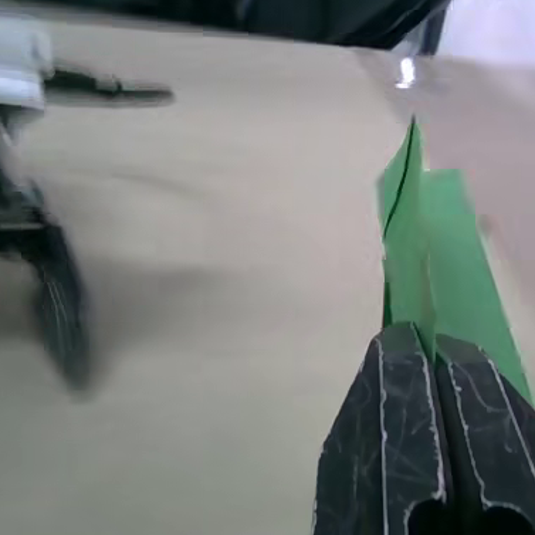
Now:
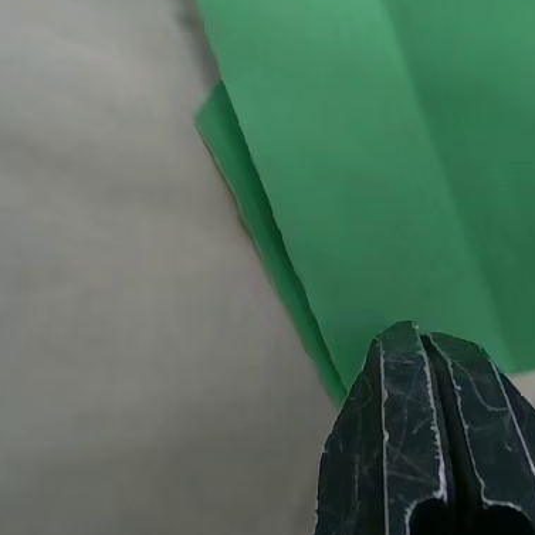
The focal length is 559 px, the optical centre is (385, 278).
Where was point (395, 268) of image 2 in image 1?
out of view
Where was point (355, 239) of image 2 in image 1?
out of view
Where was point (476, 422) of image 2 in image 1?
on the gripper
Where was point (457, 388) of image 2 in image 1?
on the gripper
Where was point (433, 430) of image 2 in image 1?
on the gripper
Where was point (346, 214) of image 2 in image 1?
out of view
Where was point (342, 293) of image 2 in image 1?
out of view
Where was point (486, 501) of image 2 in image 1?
on the gripper
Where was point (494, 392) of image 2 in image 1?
on the gripper
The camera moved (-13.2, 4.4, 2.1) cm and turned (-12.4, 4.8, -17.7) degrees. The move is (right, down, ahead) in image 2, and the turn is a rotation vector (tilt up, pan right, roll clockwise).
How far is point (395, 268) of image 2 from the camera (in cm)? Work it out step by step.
Same point in image 1: out of view, so can't triangulate
Depth by eye ≈ 11.1 cm
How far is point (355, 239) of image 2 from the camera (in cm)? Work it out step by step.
Same point in image 1: out of view, so can't triangulate
Depth by eye ≈ 10.9 cm
